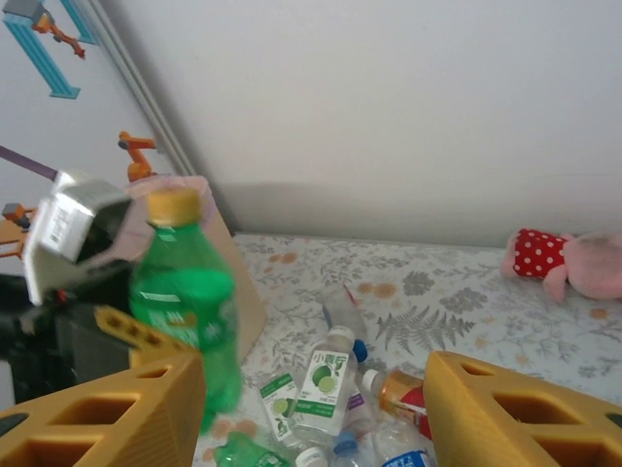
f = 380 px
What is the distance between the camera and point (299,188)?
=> I'd estimate 90.8 cm.
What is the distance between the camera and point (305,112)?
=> I'd estimate 76.3 cm.
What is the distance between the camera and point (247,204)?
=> I'd estimate 105.5 cm.
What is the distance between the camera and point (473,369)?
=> I'd estimate 8.2 cm.
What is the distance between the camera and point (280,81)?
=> I'd estimate 74.5 cm.
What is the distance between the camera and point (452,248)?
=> I'd estimate 73.9 cm.
